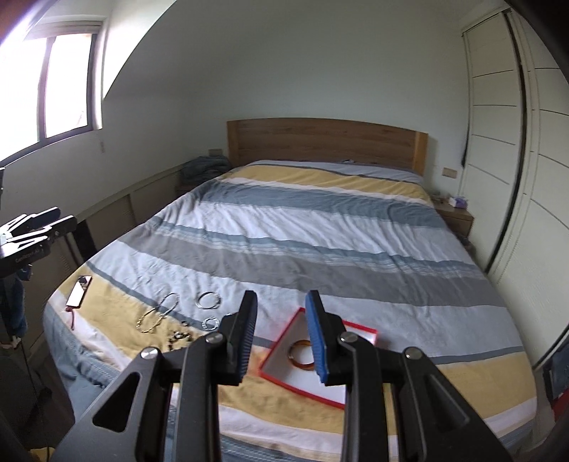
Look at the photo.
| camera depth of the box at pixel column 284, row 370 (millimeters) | 404 |
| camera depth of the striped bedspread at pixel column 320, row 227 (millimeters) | 942 |
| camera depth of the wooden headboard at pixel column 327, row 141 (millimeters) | 1713 |
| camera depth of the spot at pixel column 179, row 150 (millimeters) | 1864 |
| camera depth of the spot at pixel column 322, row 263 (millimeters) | 722 |
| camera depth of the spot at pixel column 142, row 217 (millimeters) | 1595 |
